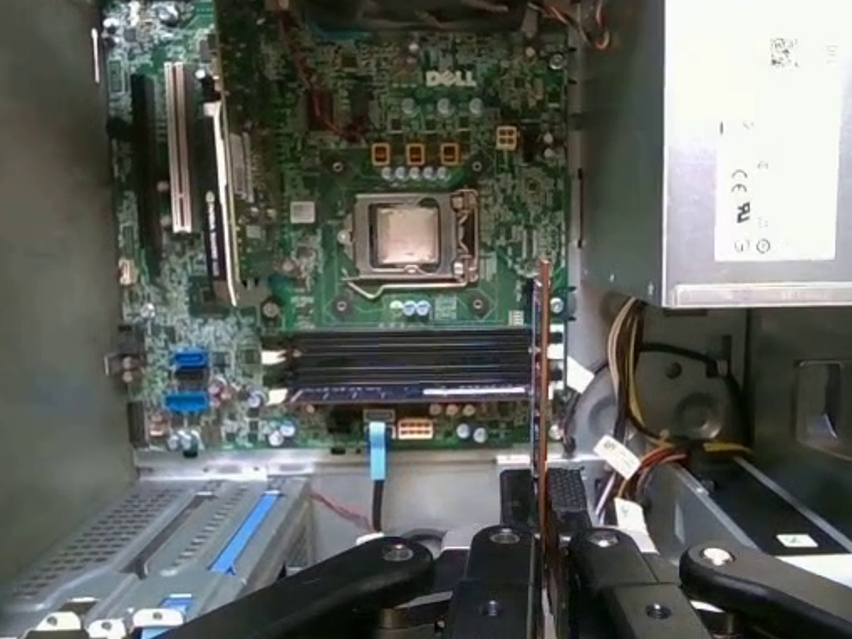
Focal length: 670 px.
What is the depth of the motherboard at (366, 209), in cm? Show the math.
True size ≈ 24.3 cm
Edges: (118, 212), (567, 207)
Size in pixels = √((567 − 118)² + (212 − 207)²) = 449 px
Distance from the camera = focal length × true size ÷ size in pixels = 670 × 24.3 ÷ 449 = 36.3 cm
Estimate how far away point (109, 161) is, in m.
0.352
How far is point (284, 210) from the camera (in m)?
0.360
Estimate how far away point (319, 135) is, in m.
0.356
